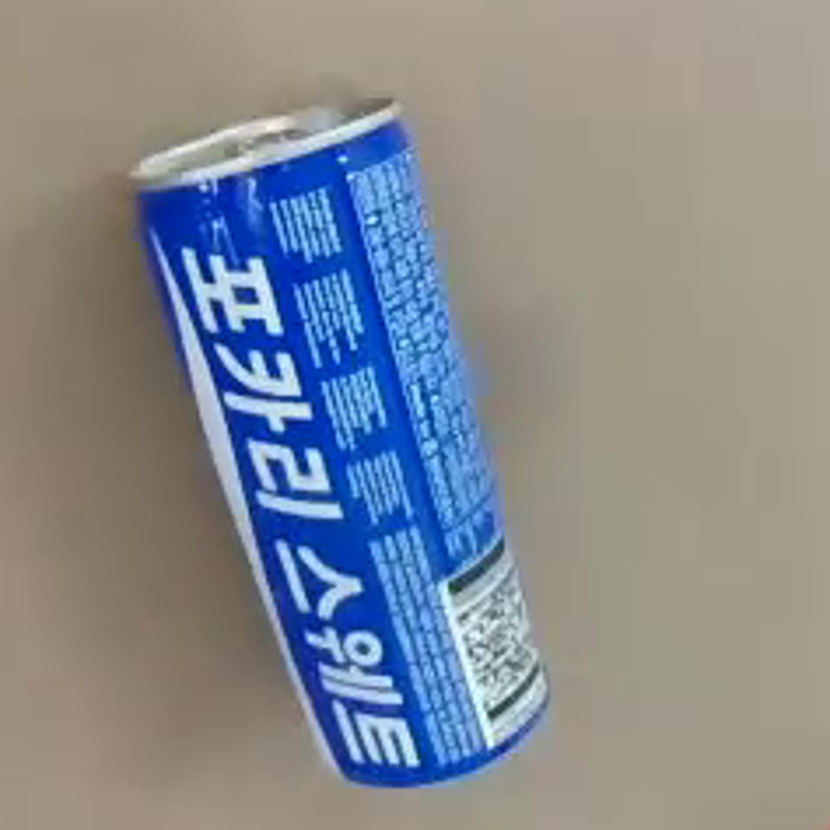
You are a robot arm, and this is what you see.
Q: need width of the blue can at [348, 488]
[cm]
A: Looks like 4.9 centimetres.
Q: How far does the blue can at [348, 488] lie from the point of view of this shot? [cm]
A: Roughly 22.3 centimetres from the viewpoint.
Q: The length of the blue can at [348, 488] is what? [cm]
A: Looks like 14.0 centimetres.
